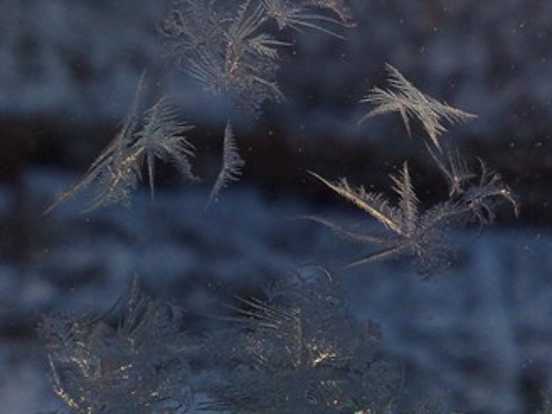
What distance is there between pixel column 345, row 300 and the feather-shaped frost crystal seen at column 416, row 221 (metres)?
0.014 m
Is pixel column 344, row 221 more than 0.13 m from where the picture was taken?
yes
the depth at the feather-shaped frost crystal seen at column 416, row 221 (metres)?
0.178 m
